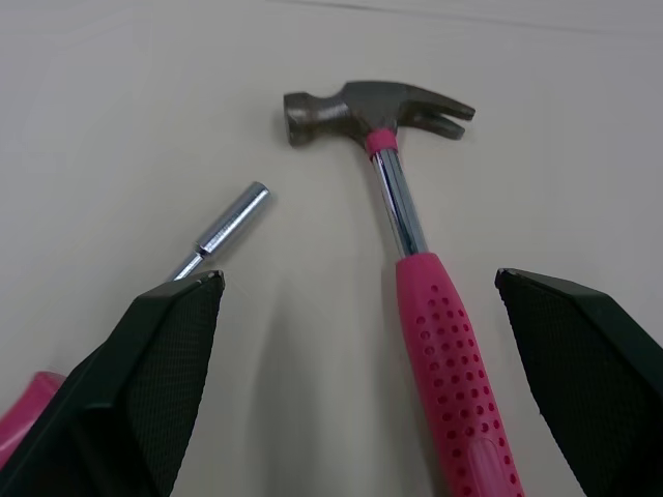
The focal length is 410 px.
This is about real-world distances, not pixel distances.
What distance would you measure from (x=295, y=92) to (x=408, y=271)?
0.09m

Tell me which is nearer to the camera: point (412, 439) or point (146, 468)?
point (146, 468)

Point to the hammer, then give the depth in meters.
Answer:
(409, 237), 0.145 meters

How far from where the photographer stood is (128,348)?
6.2 centimetres

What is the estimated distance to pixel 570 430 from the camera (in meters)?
0.07

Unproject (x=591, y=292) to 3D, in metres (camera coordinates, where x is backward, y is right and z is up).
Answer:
(-0.074, 0.050, -0.008)

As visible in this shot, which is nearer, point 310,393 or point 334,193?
point 310,393

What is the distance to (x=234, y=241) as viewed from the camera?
146mm

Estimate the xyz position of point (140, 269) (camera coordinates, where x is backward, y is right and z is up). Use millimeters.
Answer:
(-143, -65, -7)

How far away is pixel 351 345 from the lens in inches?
5.22

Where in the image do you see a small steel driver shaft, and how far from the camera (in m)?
(231, 222), 0.148 m

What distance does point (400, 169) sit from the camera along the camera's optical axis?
15.8 cm

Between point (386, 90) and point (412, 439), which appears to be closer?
point (412, 439)

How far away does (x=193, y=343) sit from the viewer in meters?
0.08

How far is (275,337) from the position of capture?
13.4cm

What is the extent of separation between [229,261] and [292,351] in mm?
39

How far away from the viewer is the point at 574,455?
0.07 meters

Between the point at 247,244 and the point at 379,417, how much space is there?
0.240 feet
